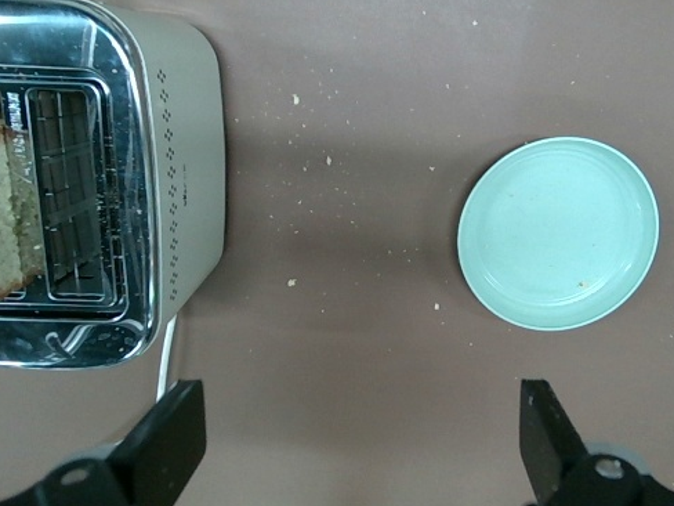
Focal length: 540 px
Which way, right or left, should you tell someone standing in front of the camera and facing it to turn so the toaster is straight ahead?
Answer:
right
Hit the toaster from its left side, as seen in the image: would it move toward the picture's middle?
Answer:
yes
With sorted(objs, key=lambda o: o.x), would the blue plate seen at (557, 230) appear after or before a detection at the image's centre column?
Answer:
after
